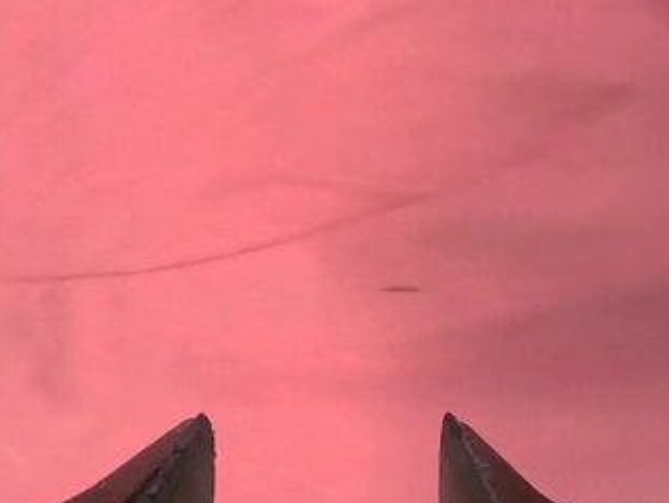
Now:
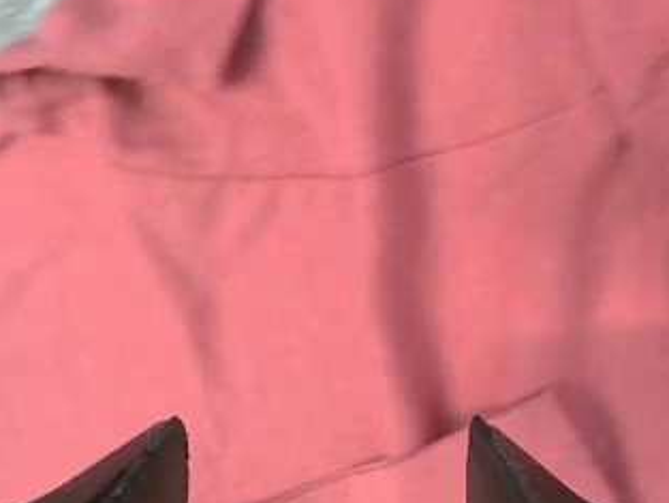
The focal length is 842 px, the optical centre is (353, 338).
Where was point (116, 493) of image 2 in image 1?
on the gripper
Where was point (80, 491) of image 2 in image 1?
on the gripper
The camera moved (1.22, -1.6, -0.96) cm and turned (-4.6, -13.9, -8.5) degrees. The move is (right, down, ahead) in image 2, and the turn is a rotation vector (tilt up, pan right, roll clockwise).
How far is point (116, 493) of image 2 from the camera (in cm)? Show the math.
Same point in image 1: it moves with the camera, so can't triangulate
Estimated depth ≈ 10.6 cm
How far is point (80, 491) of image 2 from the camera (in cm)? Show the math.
Same point in image 1: it moves with the camera, so can't triangulate
Estimated depth ≈ 10.7 cm
